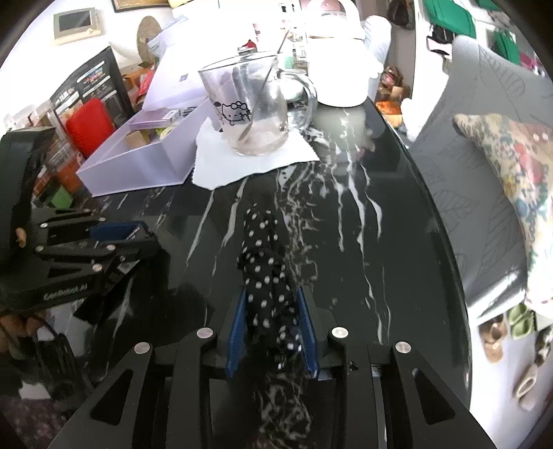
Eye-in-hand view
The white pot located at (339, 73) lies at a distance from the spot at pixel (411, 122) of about 165.4 cm.
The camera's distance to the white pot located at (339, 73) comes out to 22.5 cm.
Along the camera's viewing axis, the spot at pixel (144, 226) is 18.3 cm out.
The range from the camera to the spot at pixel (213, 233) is 17.0 cm.
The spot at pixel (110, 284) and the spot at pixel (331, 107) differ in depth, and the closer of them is the spot at pixel (110, 284).
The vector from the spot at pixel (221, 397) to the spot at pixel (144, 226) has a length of 16.6 cm.
